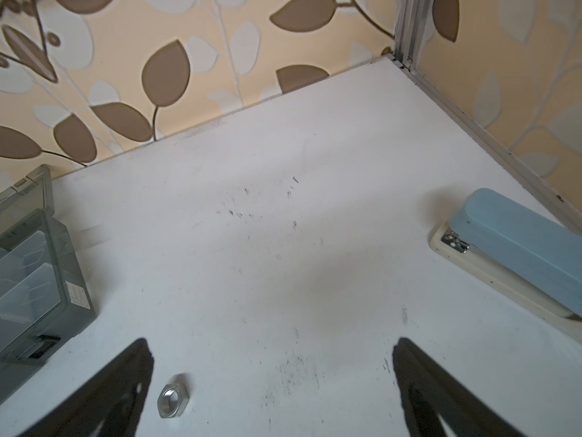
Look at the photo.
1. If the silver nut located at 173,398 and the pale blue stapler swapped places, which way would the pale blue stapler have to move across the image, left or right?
Left
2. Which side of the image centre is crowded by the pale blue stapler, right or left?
Right
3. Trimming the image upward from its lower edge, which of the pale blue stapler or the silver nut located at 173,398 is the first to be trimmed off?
The silver nut
